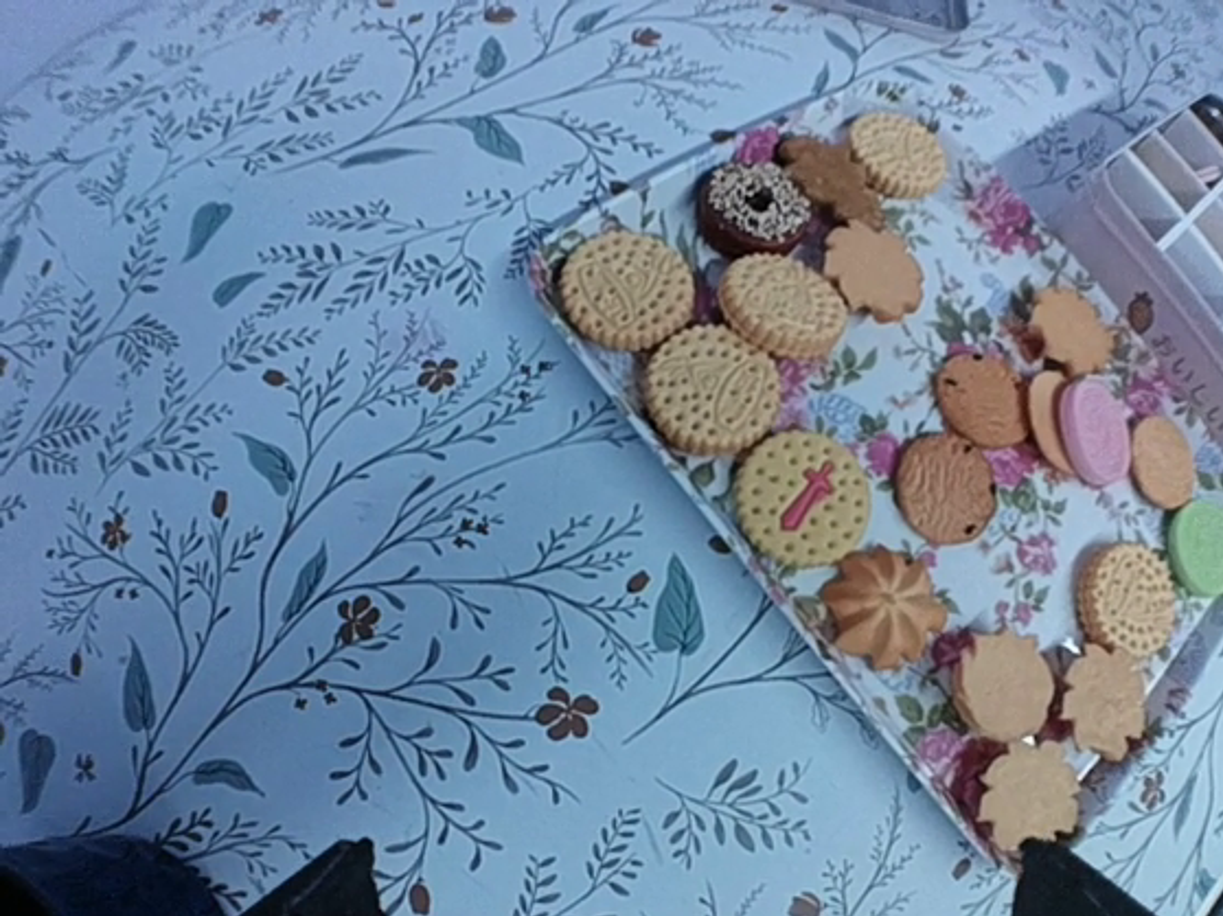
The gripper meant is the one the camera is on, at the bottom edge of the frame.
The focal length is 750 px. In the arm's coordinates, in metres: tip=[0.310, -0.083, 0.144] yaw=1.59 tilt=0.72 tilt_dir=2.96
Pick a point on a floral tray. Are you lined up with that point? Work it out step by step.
Floral tray: at (976, 239)
Where the gripper would land, going straight down: (625, 787)
Offset right in the picture ≈ 0.150 m
Offset up in the picture ≈ 0.223 m
Picture right, in the arm's axes = (cos(yaw), sin(yaw)) = (cos(1.59), sin(1.59)) = (-0.019, 1.000)
Picture up, in the arm's axes = (-sin(yaw), cos(yaw)) = (-1.000, -0.019)
Move = offset right × picture right + offset up × picture up = 0.150 × (-0.019, 1.000) + 0.223 × (-1.000, -0.019) = (-0.226, 0.146) m
Goal = tip + move = (0.310, -0.083) + (-0.226, 0.146) = (0.084, 0.063) m
Length of the move = √((-0.226)² + 0.146²) = 0.269 m
Lined up (within 0.02 m)? 0.269 ≥ 0.02, so no
